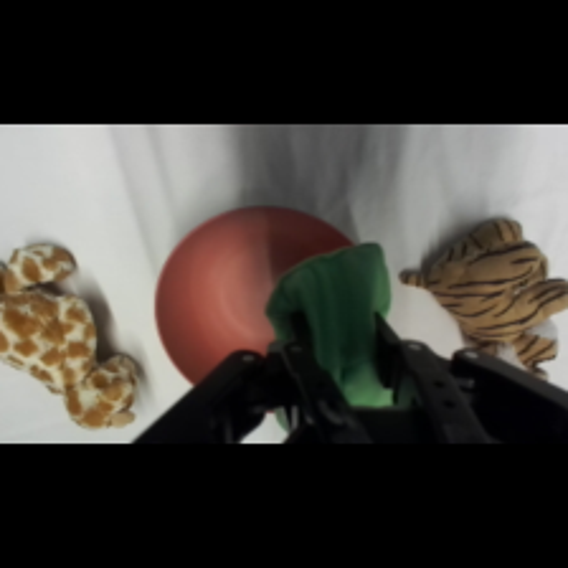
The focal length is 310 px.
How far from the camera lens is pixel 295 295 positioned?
0.488ft

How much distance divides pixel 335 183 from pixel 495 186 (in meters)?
0.133

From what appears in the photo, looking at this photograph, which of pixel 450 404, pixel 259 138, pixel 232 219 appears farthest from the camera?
pixel 259 138

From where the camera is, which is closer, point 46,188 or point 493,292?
point 493,292

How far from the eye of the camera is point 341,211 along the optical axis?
26.7cm

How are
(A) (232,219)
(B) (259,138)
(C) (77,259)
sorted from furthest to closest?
(C) (77,259) → (B) (259,138) → (A) (232,219)

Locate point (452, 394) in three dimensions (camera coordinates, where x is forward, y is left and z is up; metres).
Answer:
(0.084, -0.046, -0.029)

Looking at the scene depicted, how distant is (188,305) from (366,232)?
0.169m

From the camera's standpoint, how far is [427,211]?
0.264 metres

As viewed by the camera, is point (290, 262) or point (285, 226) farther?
point (290, 262)

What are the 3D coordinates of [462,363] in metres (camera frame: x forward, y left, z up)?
(0.113, -0.065, -0.028)

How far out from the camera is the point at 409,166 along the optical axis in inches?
9.99

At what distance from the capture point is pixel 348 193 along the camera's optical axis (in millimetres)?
262

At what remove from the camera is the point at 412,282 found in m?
0.272

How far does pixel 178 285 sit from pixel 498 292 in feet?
0.803

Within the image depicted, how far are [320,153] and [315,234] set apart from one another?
0.069m

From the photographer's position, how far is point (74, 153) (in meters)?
0.259

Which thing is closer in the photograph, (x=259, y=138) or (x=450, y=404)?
(x=450, y=404)

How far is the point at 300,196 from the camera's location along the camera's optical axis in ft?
0.866

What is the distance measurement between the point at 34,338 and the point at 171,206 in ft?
0.521

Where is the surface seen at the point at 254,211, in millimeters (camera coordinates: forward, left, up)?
(217, 21, 54)

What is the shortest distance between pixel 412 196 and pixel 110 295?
293mm

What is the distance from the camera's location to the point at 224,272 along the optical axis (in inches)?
11.12
